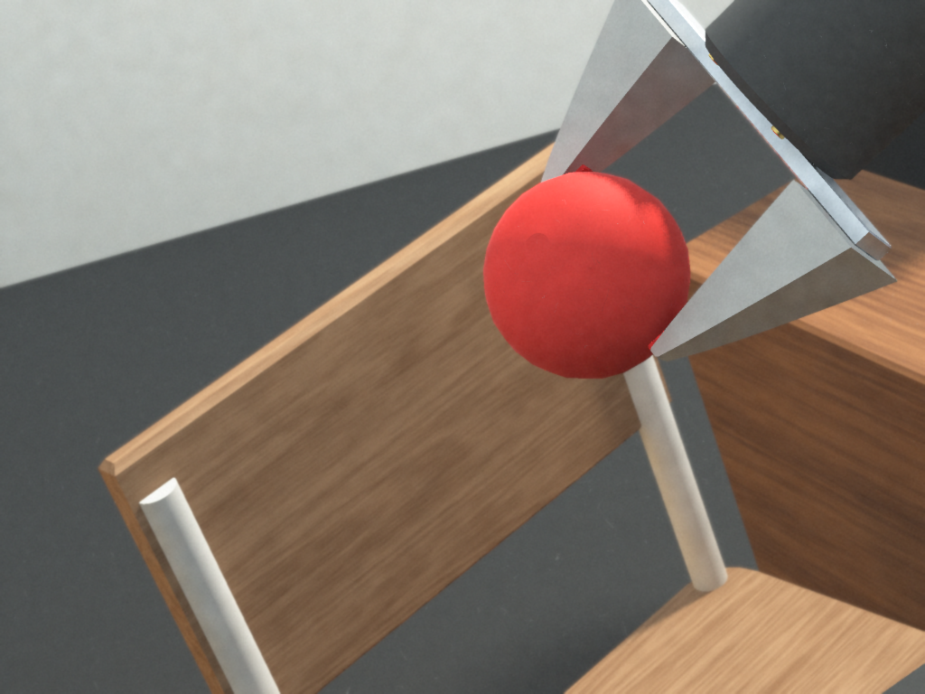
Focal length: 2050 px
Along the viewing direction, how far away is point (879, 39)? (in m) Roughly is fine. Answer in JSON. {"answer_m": 0.6}
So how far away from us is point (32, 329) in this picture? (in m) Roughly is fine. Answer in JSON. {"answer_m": 3.7}
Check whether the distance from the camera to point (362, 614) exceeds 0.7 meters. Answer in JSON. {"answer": true}
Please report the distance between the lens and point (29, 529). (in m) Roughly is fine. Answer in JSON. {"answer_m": 3.1}
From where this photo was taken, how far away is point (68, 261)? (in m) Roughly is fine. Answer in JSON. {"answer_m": 3.9}
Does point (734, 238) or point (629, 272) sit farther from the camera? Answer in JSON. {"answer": "point (734, 238)"}
